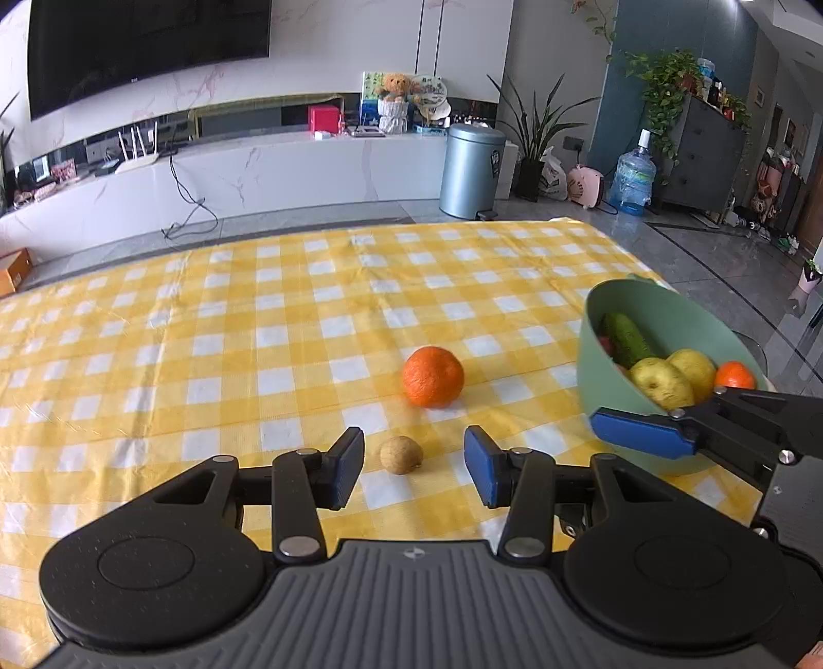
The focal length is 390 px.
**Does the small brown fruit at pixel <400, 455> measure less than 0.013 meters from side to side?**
no

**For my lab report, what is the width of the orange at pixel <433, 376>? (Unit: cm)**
roughly 4.8 centimeters

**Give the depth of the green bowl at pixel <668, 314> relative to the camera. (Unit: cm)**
33.4 centimeters, roughly.

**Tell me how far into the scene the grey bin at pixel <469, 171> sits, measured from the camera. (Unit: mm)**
About 1498 millimeters.

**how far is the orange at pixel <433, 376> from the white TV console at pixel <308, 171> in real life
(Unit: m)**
Roughly 1.513 meters.

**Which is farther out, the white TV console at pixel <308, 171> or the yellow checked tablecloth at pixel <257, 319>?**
The white TV console lies farther out.

